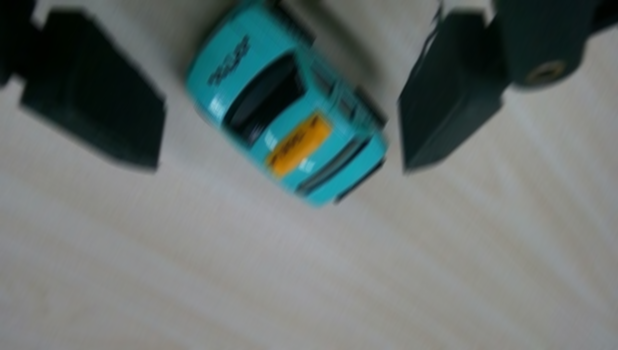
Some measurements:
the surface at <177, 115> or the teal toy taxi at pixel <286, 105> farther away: The surface at <177, 115>.
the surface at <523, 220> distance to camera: 15 centimetres.
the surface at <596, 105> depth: 12 centimetres.
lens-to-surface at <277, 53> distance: 9 centimetres.
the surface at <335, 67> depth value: 11 centimetres.
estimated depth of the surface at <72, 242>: 14 centimetres.
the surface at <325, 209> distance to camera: 14 centimetres.
